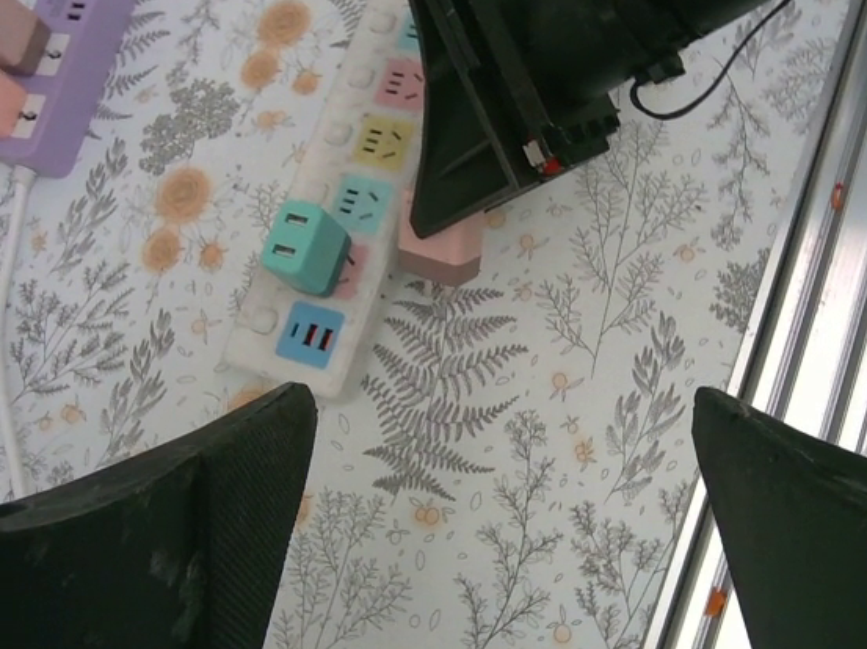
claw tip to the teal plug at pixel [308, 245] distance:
203mm
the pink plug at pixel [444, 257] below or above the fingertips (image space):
above
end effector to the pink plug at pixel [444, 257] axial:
151mm
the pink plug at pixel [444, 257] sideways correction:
30mm to the left
